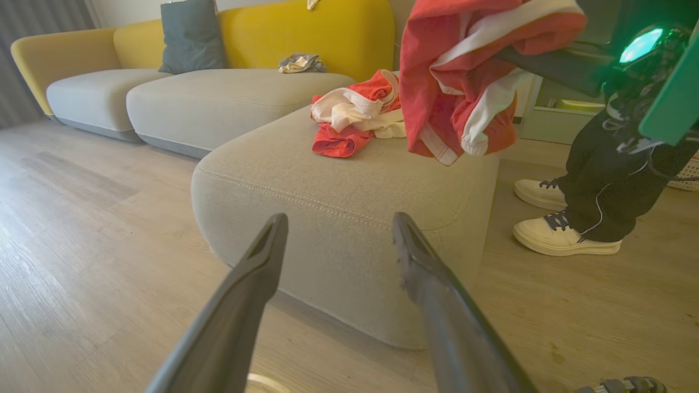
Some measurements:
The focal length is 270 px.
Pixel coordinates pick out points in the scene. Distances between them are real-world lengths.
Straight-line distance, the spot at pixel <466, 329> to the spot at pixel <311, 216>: 13.7 inches.
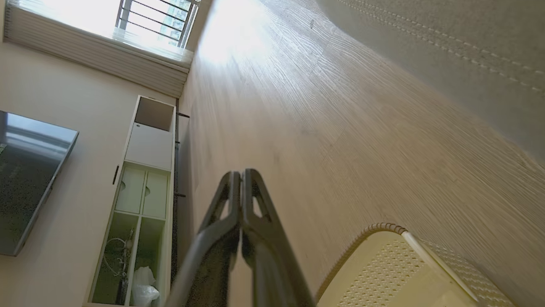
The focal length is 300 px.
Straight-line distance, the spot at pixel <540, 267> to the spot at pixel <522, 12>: 15.3 inches.
